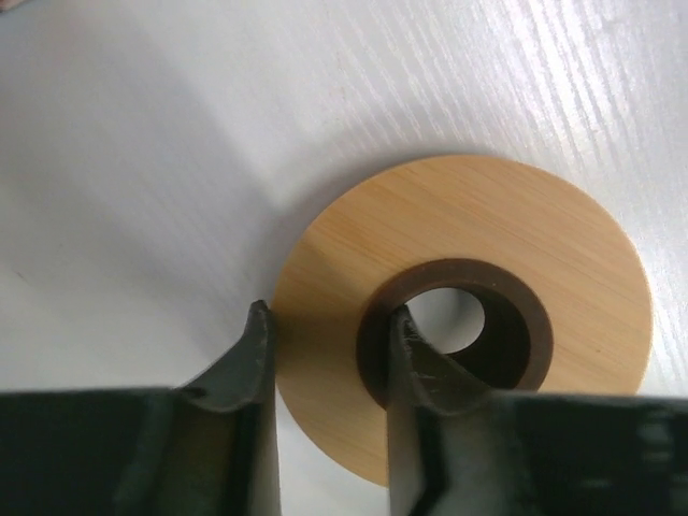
How far is the surface at <659, 386> from me, looking through this camera?
Answer:
about 18.4 cm
Measured from the camera, is the surface at <165, 68> farther than the surface at <315, 315>?
Answer:
no
The surface at <184, 257> or the surface at <415, 62>, farther from camera?
Answer:
the surface at <184, 257>
Find the distance between the surface at <186, 67> and the camera.
Answer:
about 11.5 cm
What's the range from the camera to the surface at <278, 169>?
Answer:
about 13.0 cm
Find the distance between the surface at <659, 386> and the surface at <184, 257>.
Answer:
about 20.6 cm
